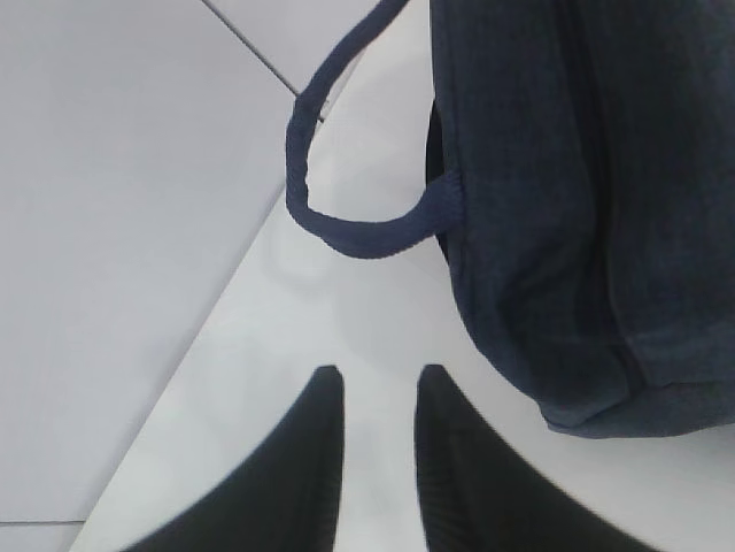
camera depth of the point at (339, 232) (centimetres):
23.4
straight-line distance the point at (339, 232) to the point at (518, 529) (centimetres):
17.7
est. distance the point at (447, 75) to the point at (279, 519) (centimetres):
18.7
